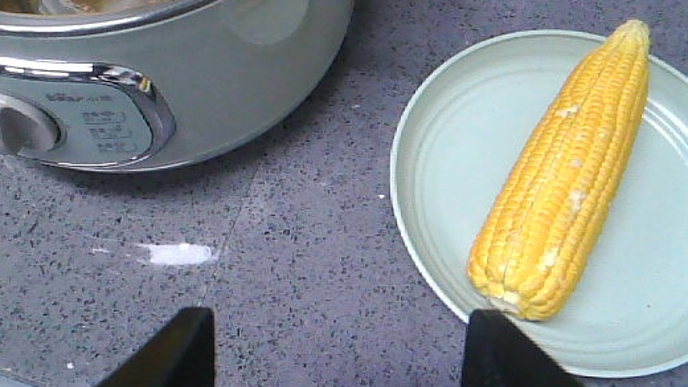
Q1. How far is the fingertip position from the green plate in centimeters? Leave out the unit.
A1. 28.8

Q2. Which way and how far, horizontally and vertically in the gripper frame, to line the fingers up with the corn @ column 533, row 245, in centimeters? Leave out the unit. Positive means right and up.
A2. [9.1, -6.4]

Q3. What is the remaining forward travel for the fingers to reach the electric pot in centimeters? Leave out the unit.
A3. 18.0

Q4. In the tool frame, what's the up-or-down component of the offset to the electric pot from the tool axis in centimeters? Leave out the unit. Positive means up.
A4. 1.3

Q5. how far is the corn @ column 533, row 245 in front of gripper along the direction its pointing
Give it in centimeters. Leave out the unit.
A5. 17.8

